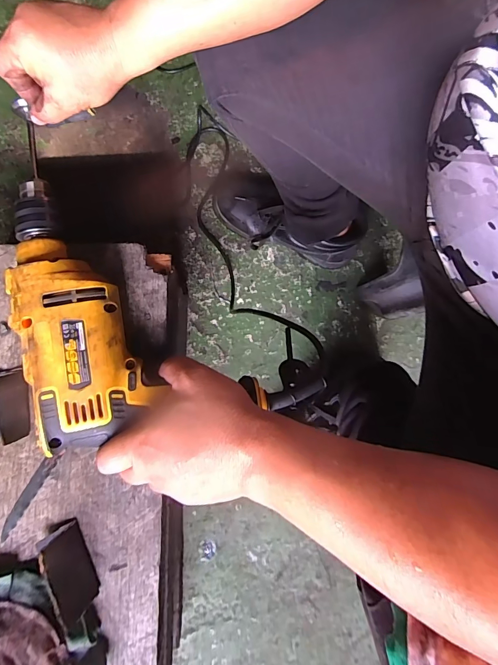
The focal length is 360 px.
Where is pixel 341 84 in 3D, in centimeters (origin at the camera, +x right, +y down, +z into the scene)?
(8.5, -23.2, 29.3)

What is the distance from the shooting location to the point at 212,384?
296 mm

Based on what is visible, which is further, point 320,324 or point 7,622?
point 320,324

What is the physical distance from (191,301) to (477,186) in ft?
1.65

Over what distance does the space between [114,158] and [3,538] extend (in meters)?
0.60

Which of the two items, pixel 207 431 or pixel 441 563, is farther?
pixel 207 431

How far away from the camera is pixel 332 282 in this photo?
686mm

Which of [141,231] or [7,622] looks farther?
[141,231]

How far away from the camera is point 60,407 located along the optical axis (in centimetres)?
28.9

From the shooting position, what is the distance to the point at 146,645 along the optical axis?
1.163 ft

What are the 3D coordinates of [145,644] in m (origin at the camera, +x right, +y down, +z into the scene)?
(-0.089, 0.245, 0.354)

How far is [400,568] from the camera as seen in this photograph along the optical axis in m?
0.22

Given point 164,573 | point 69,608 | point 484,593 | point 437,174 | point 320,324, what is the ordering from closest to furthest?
point 484,593
point 437,174
point 69,608
point 164,573
point 320,324

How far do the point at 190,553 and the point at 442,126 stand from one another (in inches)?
26.69

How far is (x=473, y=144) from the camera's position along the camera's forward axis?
0.22 meters

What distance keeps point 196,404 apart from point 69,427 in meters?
0.10

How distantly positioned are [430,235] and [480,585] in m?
0.25

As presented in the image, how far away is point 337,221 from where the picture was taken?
51.4 centimetres

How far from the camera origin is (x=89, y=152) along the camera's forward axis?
633 millimetres

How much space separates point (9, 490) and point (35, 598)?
84 mm

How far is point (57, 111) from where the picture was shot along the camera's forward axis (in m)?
0.27

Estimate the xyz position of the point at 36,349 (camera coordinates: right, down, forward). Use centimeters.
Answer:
(-16.9, 0.8, 28.2)

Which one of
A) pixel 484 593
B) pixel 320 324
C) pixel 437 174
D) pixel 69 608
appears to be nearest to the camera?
pixel 484 593
